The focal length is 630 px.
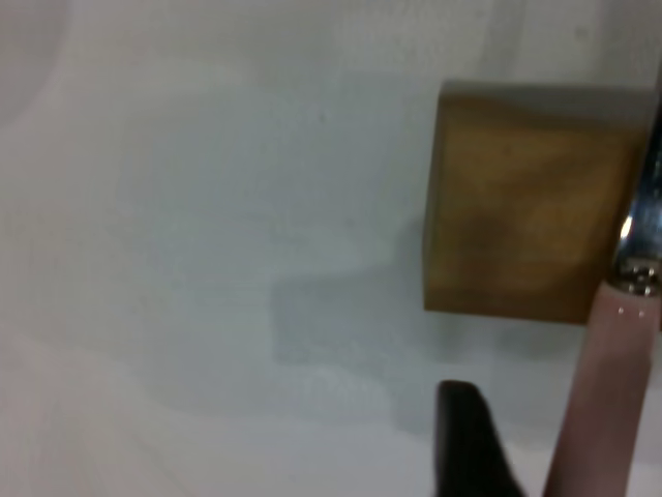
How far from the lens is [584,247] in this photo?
4.48 inches

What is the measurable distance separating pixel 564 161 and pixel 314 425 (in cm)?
10.9

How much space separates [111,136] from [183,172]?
0.020 m

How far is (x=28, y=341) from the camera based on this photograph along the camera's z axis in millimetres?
185

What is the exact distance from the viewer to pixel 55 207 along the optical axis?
6.58 inches

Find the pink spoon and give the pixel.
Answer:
(606, 404)

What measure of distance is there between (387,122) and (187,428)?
108mm

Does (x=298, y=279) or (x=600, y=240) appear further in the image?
(x=298, y=279)

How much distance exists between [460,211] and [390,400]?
0.078m

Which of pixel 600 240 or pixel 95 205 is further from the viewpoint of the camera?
pixel 95 205

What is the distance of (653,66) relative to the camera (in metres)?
0.131

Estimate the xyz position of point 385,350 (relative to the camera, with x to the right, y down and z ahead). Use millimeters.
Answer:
(16, 26, 169)

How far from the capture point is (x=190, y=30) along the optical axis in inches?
5.69

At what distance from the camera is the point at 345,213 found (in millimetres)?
156

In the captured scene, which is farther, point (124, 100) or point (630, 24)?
point (124, 100)

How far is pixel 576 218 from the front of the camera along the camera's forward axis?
0.364 feet

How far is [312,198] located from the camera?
0.156 meters

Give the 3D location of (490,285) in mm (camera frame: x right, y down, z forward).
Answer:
(31, 6, 119)
